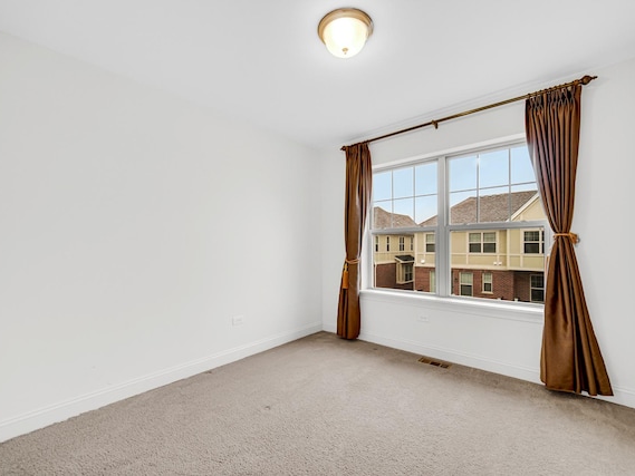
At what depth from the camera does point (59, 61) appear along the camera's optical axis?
2.27m

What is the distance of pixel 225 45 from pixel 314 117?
53.1 inches

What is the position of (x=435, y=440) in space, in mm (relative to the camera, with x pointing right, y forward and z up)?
(733, 1955, -1257)

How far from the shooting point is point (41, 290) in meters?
2.17

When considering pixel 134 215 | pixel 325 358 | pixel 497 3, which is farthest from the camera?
pixel 325 358

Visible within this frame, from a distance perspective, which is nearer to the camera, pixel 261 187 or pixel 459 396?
pixel 459 396

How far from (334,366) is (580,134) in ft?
9.55

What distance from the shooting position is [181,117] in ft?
9.67

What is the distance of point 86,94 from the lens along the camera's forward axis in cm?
238

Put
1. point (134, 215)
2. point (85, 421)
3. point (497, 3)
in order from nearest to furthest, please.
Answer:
1. point (497, 3)
2. point (85, 421)
3. point (134, 215)

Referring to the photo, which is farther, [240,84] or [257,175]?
[257,175]

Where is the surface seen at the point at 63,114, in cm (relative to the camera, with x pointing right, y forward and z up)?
(-179, 228, 87)

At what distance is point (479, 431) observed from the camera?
2034 mm

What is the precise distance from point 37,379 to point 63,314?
424 mm

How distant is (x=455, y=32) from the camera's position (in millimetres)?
2041

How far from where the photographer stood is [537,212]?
2882 millimetres

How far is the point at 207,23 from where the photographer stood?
77.8 inches

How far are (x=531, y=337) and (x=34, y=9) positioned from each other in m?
4.20

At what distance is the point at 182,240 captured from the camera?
2.93 metres

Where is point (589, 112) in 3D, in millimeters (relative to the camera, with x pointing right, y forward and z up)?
(2128, 2445, 985)

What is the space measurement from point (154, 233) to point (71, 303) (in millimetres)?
762

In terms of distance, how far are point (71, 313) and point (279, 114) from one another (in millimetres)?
2486
